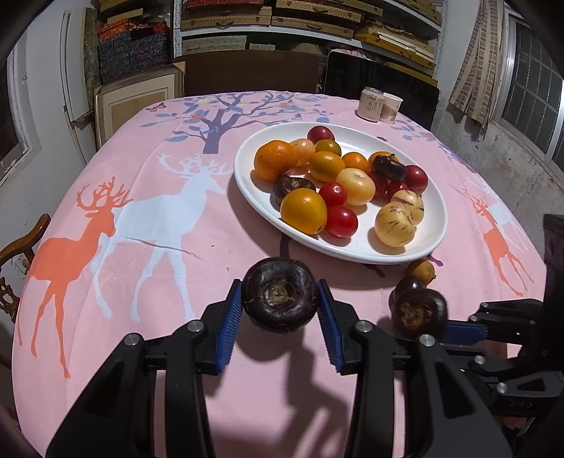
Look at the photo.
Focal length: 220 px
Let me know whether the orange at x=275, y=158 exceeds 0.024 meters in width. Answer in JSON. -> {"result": true}
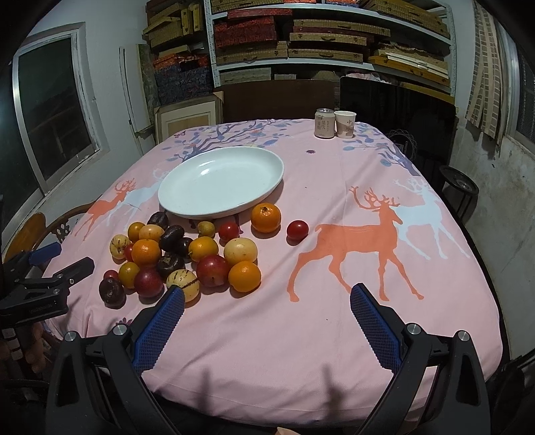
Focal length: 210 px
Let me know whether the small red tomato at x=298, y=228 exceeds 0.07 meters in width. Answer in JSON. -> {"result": false}
